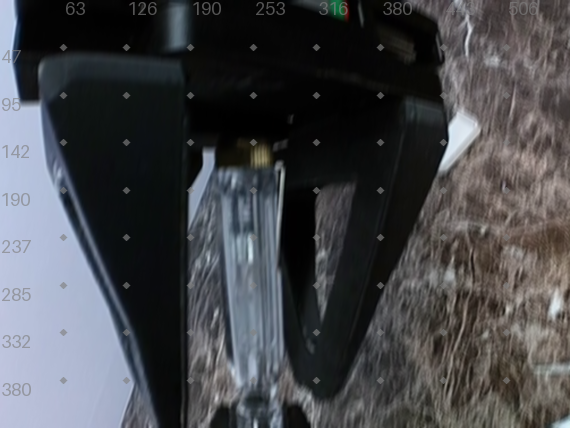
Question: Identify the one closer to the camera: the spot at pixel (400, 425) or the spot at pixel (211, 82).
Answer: spot at pixel (211, 82)

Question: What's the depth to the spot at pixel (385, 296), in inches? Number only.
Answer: 11.3

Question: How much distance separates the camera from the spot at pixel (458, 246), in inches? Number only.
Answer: 10.2

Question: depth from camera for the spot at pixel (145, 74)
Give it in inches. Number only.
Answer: 1.9

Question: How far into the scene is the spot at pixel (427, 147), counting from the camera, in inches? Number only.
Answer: 3.3

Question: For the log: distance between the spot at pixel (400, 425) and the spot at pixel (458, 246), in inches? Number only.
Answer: 5.0

